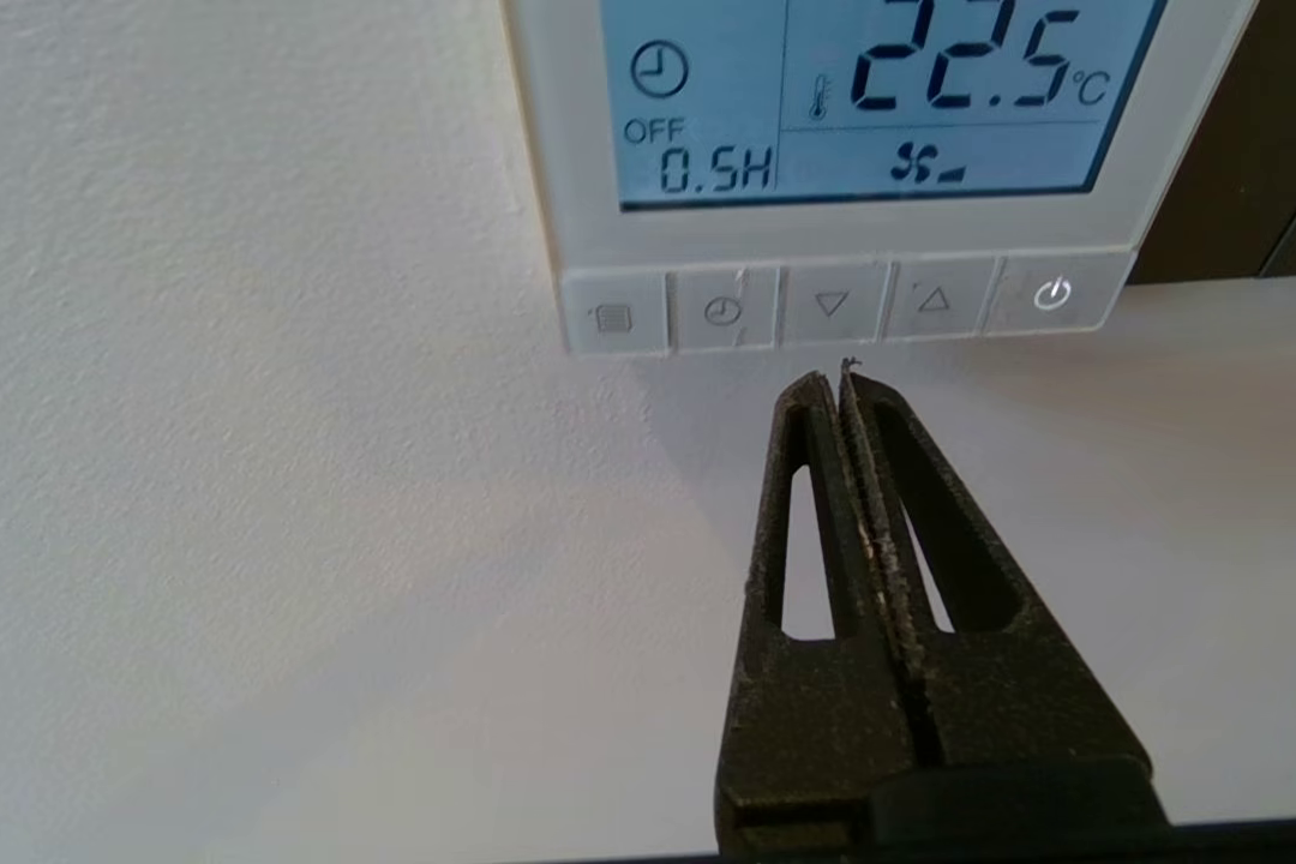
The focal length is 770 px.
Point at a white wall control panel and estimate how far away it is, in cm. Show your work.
Pixel: (849, 233)
Endpoints: (535, 177), (1171, 177)
Span in the image = 1171 - 535 = 636 px
True span ~ 7.8 cm
Depth = focal length * true span / span in the image = 770 * 7.8 / 636 = 9.4 cm
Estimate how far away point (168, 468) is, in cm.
14.3
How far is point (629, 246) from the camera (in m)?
0.10
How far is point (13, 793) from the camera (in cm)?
21.9
